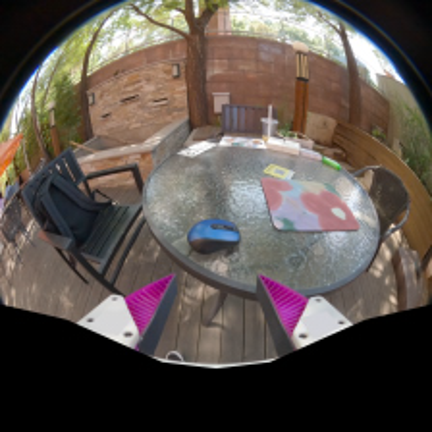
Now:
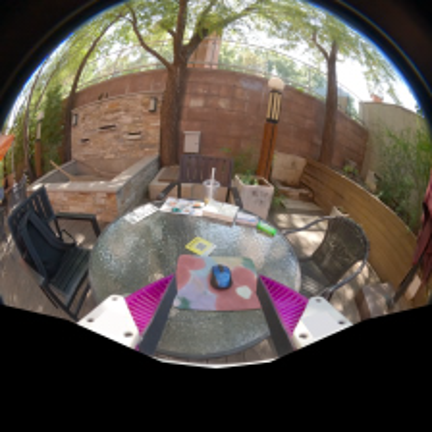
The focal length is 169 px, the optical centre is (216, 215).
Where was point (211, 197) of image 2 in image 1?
[269, 135]
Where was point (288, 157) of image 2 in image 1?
[319, 116]
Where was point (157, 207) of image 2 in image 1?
[214, 143]
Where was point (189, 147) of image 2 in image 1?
[220, 108]
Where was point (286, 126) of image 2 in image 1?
[313, 87]
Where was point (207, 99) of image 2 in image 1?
[231, 62]
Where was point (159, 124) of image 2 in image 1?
[185, 88]
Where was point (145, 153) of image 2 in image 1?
[173, 117]
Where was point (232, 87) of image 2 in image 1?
[254, 51]
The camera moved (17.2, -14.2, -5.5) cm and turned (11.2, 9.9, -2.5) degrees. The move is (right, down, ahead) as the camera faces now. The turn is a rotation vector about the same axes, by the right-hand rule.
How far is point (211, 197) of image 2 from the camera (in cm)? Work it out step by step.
In image 1: (269, 135)
Lens distortion: too large to triangulate
Estimated depth ≈ 90.6 cm
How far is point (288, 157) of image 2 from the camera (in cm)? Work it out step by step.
In image 1: (319, 116)
Lens distortion: too large to triangulate
Estimated depth ≈ 343.0 cm
